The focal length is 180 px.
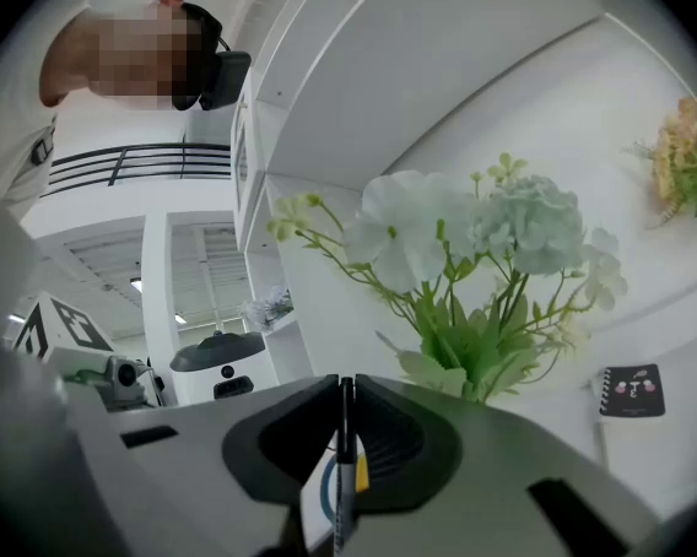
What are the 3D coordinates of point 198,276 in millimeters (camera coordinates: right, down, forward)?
(-2611, -51, 2699)

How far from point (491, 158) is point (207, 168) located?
2966 millimetres

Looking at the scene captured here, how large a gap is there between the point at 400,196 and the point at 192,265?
3.33 metres

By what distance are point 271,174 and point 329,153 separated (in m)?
0.11

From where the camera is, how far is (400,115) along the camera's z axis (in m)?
0.25

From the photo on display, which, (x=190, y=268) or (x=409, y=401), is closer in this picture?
(x=409, y=401)

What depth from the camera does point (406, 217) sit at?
6.4 cm

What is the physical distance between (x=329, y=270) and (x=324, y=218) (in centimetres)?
10.4

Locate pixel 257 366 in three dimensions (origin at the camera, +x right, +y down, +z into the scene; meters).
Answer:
(-0.405, 0.387, 0.721)

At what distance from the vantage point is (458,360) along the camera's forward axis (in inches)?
3.70

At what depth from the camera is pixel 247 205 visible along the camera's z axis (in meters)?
0.35

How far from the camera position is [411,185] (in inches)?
2.43

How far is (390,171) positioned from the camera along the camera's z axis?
0.38 meters

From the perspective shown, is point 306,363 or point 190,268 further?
point 190,268

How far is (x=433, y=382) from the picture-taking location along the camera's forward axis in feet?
0.29

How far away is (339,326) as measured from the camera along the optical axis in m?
0.27

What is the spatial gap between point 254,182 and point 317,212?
135 mm

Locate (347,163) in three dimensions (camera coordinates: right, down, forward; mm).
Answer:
(-1, -228, 336)

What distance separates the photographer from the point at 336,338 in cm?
25.7

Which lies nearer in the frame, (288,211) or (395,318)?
(288,211)

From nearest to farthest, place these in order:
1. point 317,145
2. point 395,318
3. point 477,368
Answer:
point 477,368, point 317,145, point 395,318

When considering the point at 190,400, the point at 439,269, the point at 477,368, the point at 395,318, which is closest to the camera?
the point at 439,269

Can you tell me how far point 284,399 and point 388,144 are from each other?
40.8 centimetres
